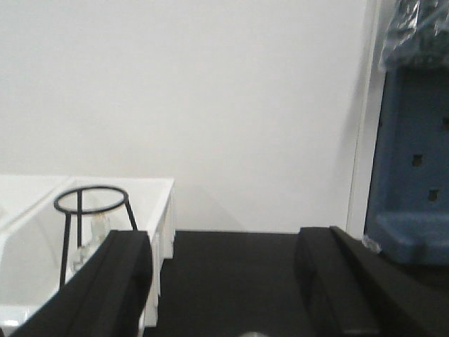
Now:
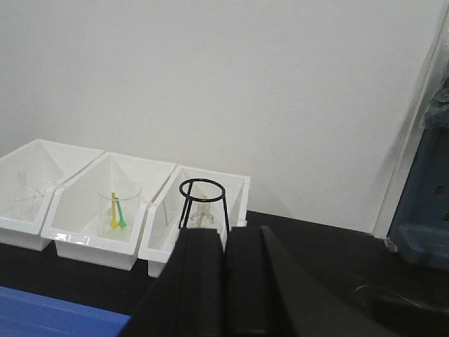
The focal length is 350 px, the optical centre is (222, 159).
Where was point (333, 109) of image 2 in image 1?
[267, 77]
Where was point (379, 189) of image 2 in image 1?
[344, 173]
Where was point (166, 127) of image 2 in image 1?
[54, 131]
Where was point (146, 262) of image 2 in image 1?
hidden
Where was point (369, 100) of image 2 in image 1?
[310, 58]
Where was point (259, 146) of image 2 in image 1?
[183, 140]
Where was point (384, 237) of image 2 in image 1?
[360, 236]
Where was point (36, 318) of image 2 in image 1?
out of view
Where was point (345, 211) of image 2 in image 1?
[307, 210]
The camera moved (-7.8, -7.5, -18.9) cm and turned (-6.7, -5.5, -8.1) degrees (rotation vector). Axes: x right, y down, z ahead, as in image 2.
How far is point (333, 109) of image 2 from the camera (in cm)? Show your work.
Same point in image 1: (267, 77)
Lens distortion: small
Without the rotation = (267, 77) rotated by (6.7, 5.5, 8.1) degrees = (319, 41)
Parallax in y = 41 − 109 = -68 px
Pixels from centre = 41 − 159 = -118 px
Depth = (focal length × move down − pixels from centre × move ahead) / parallax = (350 × (-7.5) − (-118) × (-18.9)) / (-68) = (-2625 − 2230.2) / (-68) = -4855.2 / (-68) = 71.4 cm
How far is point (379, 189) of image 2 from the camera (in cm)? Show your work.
Same point in image 1: (344, 173)
Lens distortion: small
Without the rotation = (344, 173) rotated by (6.7, 5.5, 8.1) degrees = (382, 152)
Parallax in y = 152 − 189 = -37 px
Pixels from centre = 152 − 159 = -7 px
Depth = (focal length × move down − pixels from centre × move ahead) / parallax = (350 × (-7.5) − (-7) × (-18.9)) / (-37) = (-2625 − 132.3) / (-37) = -2757.3 / (-37) = 74.5 cm
